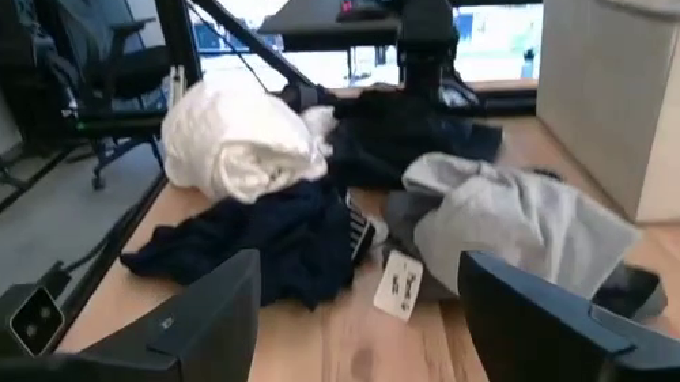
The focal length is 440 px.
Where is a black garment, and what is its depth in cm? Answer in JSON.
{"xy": [393, 128], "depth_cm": 51.7}
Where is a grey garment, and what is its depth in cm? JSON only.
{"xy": [514, 216], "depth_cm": 29.8}
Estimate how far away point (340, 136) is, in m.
0.549
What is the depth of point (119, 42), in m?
2.214
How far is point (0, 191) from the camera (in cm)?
262.3
